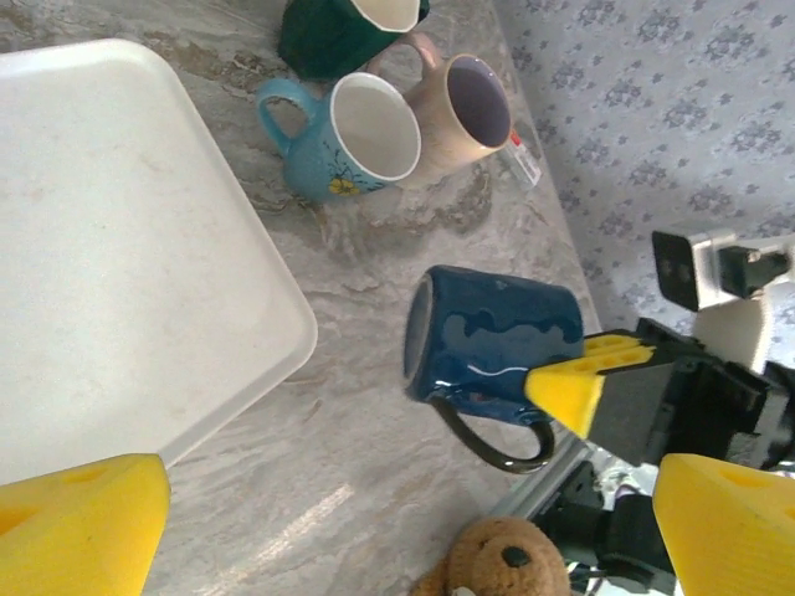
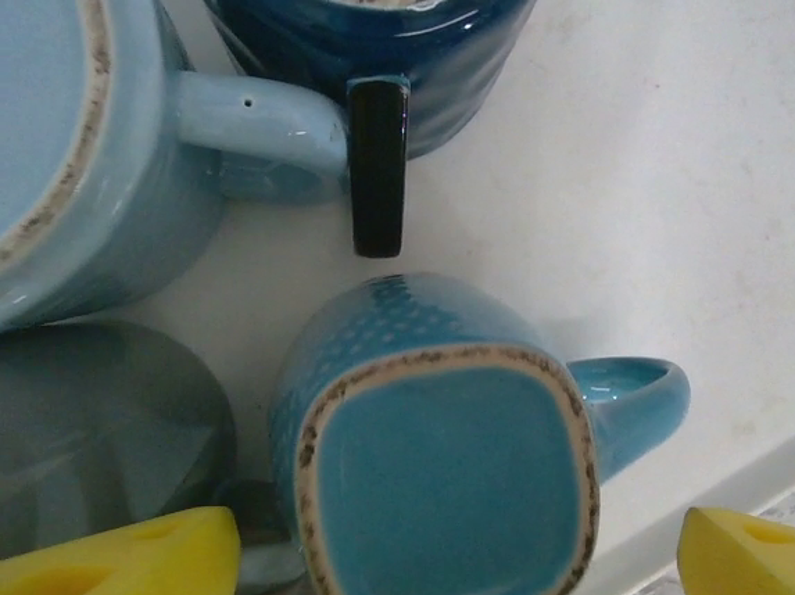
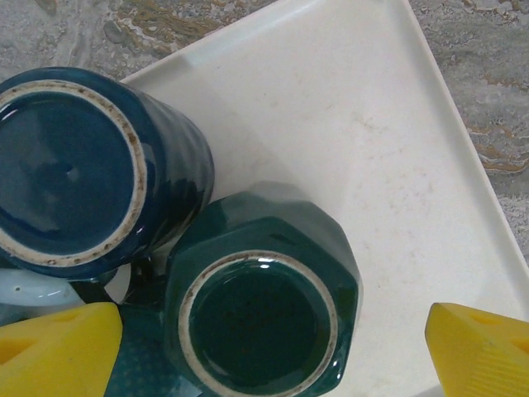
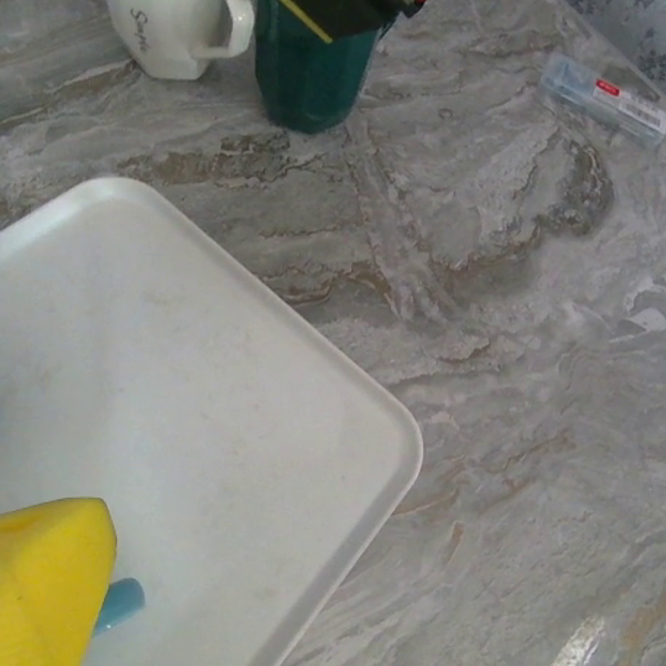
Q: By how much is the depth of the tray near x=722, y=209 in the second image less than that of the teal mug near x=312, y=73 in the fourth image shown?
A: 157 mm
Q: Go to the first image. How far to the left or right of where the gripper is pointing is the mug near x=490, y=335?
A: 43 mm right
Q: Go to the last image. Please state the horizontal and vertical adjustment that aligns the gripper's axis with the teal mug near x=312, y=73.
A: 55 mm left, 54 mm up
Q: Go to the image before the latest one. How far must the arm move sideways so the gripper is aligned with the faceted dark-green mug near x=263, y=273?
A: 3 mm left
